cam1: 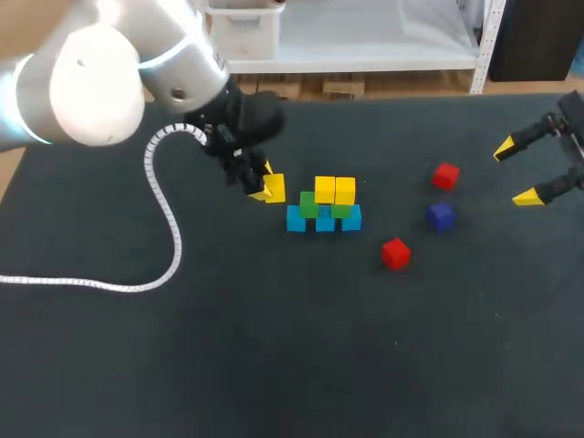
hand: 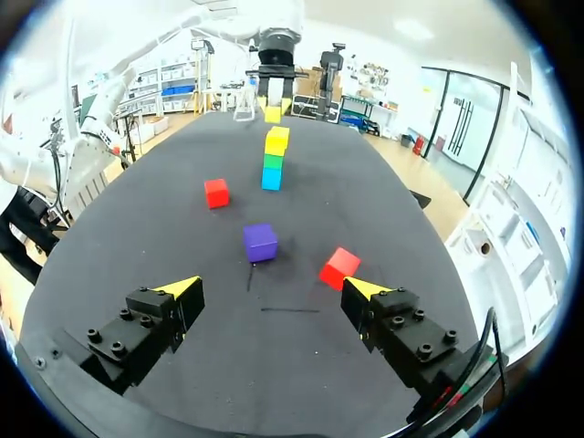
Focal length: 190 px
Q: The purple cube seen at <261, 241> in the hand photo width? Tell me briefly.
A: Roughly 0.034 m.
